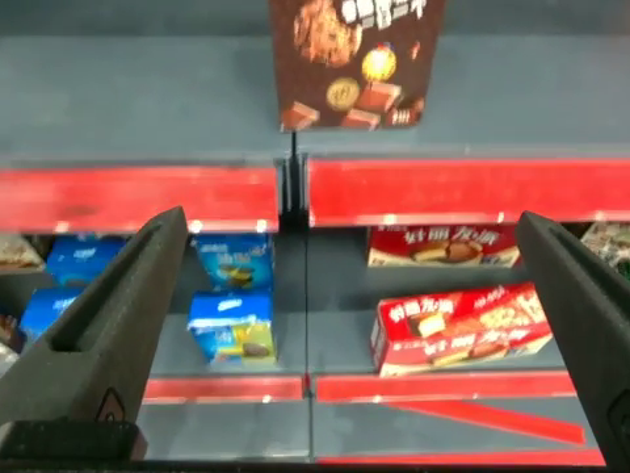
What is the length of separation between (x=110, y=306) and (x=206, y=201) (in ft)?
0.643

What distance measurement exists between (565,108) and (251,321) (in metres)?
0.385

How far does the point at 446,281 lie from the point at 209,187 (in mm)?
502

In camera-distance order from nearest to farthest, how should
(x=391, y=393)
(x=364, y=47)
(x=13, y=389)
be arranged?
1. (x=13, y=389)
2. (x=364, y=47)
3. (x=391, y=393)

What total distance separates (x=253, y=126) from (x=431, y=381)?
0.463 metres

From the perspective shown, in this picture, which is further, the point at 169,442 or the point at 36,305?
the point at 169,442

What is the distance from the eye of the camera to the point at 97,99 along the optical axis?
0.305 metres

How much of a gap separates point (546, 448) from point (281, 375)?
61.8 cm

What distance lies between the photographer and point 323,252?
2.353ft

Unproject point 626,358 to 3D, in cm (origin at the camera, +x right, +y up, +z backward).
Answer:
(5.8, -2.3, -7.8)

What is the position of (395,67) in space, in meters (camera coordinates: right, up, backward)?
(0.049, 0.103, -0.260)

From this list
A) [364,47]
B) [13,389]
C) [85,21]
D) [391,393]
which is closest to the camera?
[13,389]

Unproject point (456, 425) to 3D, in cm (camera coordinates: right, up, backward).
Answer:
(29.0, -38.7, -86.9)

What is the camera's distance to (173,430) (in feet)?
2.591

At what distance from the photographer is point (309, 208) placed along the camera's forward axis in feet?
0.964

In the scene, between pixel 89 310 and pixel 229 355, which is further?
pixel 229 355

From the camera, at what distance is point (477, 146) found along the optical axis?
274mm

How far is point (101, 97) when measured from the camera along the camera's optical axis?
306 mm

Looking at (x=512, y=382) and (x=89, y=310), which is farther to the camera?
(x=512, y=382)

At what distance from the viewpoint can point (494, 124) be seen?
28.6 centimetres

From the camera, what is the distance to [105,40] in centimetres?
34.9

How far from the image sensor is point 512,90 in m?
0.308

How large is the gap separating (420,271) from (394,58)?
48.3 cm
